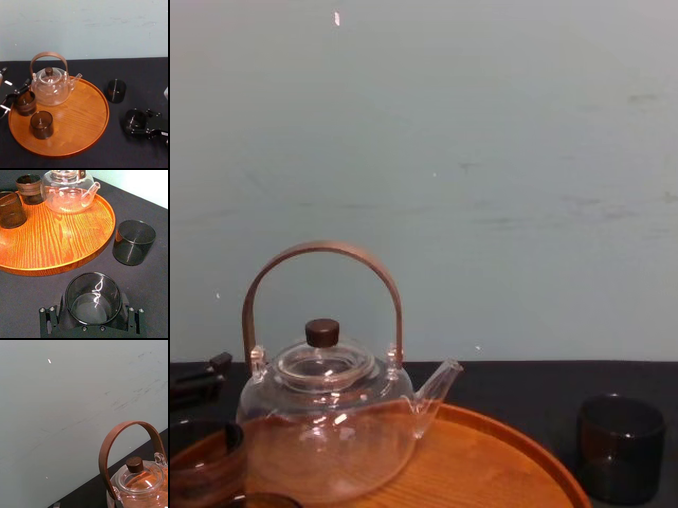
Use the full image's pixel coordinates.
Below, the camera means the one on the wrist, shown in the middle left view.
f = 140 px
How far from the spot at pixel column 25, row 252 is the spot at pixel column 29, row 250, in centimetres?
0.8 cm
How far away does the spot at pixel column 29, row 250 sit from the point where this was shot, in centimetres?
27.8 cm
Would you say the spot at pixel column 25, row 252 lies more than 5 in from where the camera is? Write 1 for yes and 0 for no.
1
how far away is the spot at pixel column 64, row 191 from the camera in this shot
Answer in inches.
12.6 in
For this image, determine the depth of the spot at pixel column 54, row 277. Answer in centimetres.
24.0 cm
